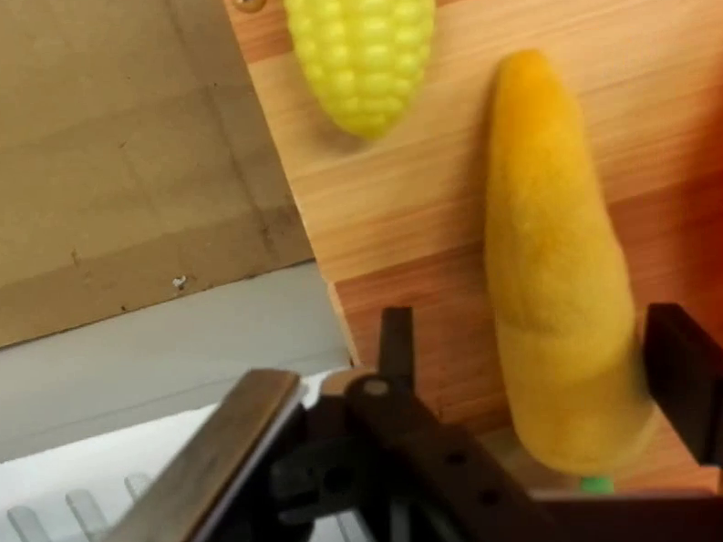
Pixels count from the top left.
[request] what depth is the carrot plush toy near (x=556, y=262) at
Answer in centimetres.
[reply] 14.5 cm
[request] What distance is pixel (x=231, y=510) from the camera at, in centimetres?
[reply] 9.2 cm
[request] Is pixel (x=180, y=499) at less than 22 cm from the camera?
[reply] Yes
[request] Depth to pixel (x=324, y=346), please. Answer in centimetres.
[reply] 21.3 cm
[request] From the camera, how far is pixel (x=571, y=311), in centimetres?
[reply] 14.6 cm
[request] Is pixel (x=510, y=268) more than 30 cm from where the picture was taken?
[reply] No
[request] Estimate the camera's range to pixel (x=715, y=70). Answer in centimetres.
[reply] 16.2 cm
